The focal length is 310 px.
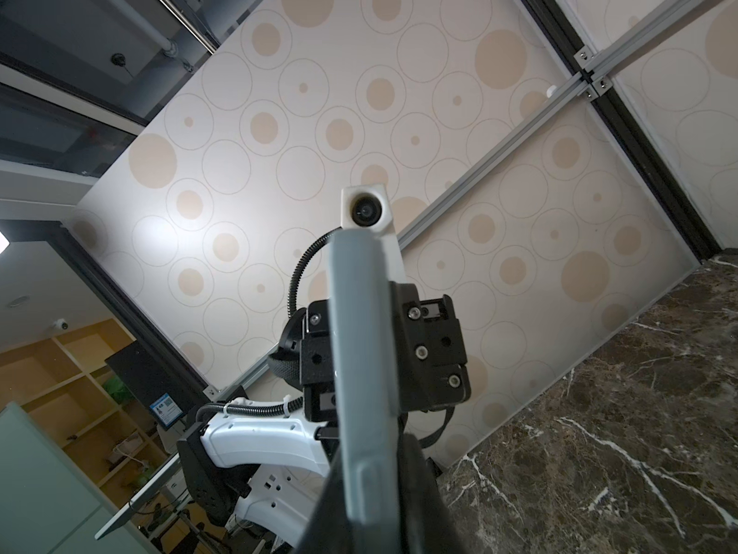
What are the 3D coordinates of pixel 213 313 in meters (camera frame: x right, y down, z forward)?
(-0.349, 0.076, 0.711)

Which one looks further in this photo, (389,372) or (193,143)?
(193,143)

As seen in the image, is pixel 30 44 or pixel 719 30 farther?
pixel 30 44

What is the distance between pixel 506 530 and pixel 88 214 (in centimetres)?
98.5

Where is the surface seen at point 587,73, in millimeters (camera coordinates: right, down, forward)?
(422, -366, 578)

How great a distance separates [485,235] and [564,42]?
36.8cm

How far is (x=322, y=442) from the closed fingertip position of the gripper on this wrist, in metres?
0.22

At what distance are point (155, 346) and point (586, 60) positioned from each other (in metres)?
1.04

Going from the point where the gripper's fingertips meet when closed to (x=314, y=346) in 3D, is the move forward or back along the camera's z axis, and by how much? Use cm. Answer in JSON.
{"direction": "forward", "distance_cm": 10.6}

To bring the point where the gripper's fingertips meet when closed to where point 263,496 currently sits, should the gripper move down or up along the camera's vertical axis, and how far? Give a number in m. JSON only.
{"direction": "down", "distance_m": 0.196}

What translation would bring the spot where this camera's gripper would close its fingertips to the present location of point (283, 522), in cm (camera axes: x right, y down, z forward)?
(-10.6, 22.4, 27.9)

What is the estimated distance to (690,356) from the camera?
0.47 m

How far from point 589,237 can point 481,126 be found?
321mm

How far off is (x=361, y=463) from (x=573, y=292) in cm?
75.2

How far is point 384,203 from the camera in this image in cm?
22.2

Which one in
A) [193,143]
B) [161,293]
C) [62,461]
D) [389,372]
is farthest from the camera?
[62,461]

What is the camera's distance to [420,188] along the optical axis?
65.3 cm

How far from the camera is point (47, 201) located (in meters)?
2.10

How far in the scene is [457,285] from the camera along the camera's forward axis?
675 mm

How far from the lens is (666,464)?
1.271 feet

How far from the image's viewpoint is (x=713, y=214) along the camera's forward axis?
1.889 feet

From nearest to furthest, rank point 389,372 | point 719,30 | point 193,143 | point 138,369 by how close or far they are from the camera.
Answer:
point 389,372 → point 719,30 → point 193,143 → point 138,369

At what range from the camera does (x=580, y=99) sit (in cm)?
61.1

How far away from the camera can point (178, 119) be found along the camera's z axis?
0.66 metres

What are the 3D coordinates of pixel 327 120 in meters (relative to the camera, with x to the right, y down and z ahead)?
(-0.084, -0.302, 0.644)

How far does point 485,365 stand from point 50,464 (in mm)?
2724

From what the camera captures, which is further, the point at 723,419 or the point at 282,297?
the point at 282,297
